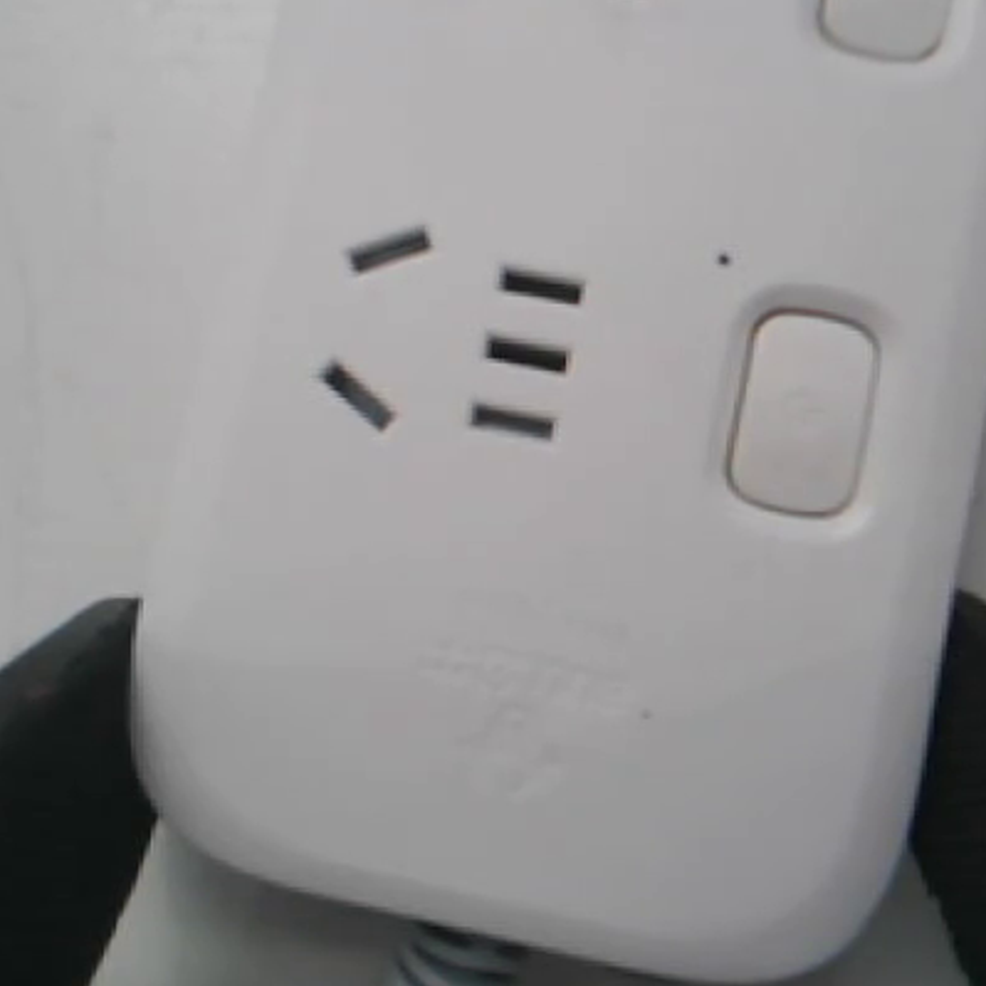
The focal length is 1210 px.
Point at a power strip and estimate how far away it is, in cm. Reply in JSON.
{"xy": [552, 611], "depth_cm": 10.9}
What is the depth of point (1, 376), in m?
0.14
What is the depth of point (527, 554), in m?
0.11
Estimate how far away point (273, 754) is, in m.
0.11
